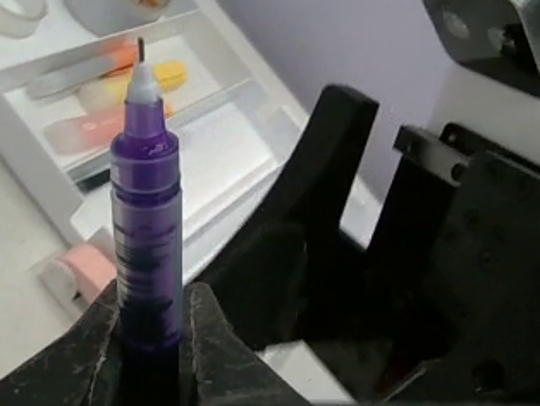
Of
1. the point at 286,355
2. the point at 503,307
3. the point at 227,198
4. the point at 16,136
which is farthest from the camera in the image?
the point at 227,198

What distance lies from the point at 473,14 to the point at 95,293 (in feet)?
0.901

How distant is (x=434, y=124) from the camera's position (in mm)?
231

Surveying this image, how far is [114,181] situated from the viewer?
93 millimetres

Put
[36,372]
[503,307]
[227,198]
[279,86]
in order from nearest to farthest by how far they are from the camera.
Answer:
[36,372], [503,307], [227,198], [279,86]

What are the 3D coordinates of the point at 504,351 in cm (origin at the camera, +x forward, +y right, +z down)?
(16.9, 5.6, 3.6)

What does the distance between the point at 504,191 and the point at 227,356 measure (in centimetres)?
12.2

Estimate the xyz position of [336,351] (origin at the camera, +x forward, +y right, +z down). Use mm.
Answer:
(251, 24, 55)

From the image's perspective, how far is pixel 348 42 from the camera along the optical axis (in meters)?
0.752

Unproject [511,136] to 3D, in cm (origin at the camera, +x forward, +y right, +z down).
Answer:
(20.9, 7.0, -1.9)

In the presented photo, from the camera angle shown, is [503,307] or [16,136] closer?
[503,307]

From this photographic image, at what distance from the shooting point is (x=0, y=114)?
1.350 ft

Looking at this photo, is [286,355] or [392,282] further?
[286,355]

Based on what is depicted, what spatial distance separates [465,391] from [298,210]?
83 millimetres

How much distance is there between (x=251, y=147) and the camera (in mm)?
621

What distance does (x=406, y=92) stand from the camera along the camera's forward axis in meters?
0.748

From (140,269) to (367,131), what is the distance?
0.148 metres

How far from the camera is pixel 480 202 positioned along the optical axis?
200 mm

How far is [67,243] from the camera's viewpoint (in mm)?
430

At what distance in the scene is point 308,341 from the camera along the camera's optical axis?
26.2 cm

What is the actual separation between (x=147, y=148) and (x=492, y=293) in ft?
0.446

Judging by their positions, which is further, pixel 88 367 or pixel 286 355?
pixel 286 355
